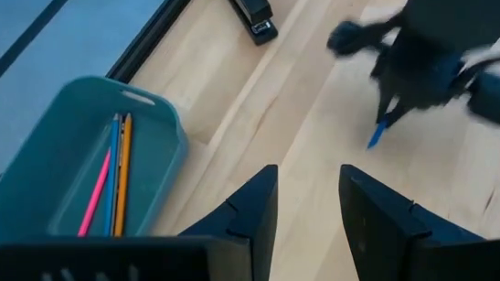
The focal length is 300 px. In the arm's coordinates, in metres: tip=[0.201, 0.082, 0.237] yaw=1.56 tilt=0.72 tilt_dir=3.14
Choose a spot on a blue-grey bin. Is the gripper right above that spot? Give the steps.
Blue-grey bin: at (40, 195)
Going straight down, the gripper lands at: (293, 225)
Gap right in the picture ≈ -0.284 m
Gap up in the picture ≈ 0.029 m
Picture right, in the arm's axes = (cos(yaw), sin(yaw)) = (cos(1.56), sin(1.56)) = (0.011, 1.000)
Picture up, in the arm's axes = (-sin(yaw), cos(yaw)) = (-1.000, 0.011)
Move = gap right · picture right + gap up · picture up = -0.284 · (0.011, 1.000) + 0.029 · (-1.000, 0.011) = (-0.032, -0.284) m
Target = tip + move = (0.201, 0.082) + (-0.032, -0.284) = (0.169, -0.202) m
Distance to move = √((-0.032)² + (-0.284)²) = 0.286 m
Lined up (within 0.02 m)? 0.286 ≥ 0.02, so no
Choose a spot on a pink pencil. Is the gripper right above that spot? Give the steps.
Pink pencil: at (95, 196)
Going straight down, the gripper lands at: (293, 225)
Gap right in the picture ≈ -0.237 m
Gap up in the picture ≈ 0.032 m
Picture right, in the arm's axes = (cos(yaw), sin(yaw)) = (cos(1.56), sin(1.56)) = (0.011, 1.000)
Picture up, in the arm's axes = (-sin(yaw), cos(yaw)) = (-1.000, 0.011)
Move = gap right · picture right + gap up · picture up = -0.237 · (0.011, 1.000) + 0.032 · (-1.000, 0.011) = (-0.035, -0.237) m
Target = tip + move = (0.201, 0.082) + (-0.035, -0.237) = (0.166, -0.155) m
Distance to move = √((-0.035)² + (-0.237)²) = 0.240 m
Lined up (within 0.02 m)? 0.240 ≥ 0.02, so no
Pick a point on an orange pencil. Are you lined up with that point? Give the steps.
Orange pencil: at (126, 145)
Going straight down, the gripper lands at: (293, 225)
Gap right in the picture ≈ -0.209 m
Gap up in the picture ≈ 0.096 m
Picture right, in the arm's axes = (cos(yaw), sin(yaw)) = (cos(1.56), sin(1.56)) = (0.011, 1.000)
Picture up, in the arm's axes = (-sin(yaw), cos(yaw)) = (-1.000, 0.011)
Move = gap right · picture right + gap up · picture up = -0.209 · (0.011, 1.000) + 0.096 · (-1.000, 0.011) = (-0.098, -0.208) m
Target = tip + move = (0.201, 0.082) + (-0.098, -0.208) = (0.103, -0.126) m
Distance to move = √((-0.098)² + (-0.208)²) = 0.230 m
Lined up (within 0.02 m)? 0.230 ≥ 0.02, so no
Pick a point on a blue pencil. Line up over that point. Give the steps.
Blue pencil: at (116, 122)
Going straight down, the gripper lands at: (293, 225)
Gap right in the picture ≈ -0.225 m
Gap up in the picture ≈ 0.125 m
Picture right, in the arm's axes = (cos(yaw), sin(yaw)) = (cos(1.56), sin(1.56)) = (0.011, 1.000)
Picture up, in the arm's axes = (-sin(yaw), cos(yaw)) = (-1.000, 0.011)
Move = gap right · picture right + gap up · picture up = -0.225 · (0.011, 1.000) + 0.125 · (-1.000, 0.011) = (-0.127, -0.224) m
Target = tip + move = (0.201, 0.082) + (-0.127, -0.224) = (0.074, -0.142) m
Distance to move = √((-0.127)² + (-0.224)²) = 0.257 m
Lined up already (within 0.02 m)? 0.257 ≥ 0.02, so no
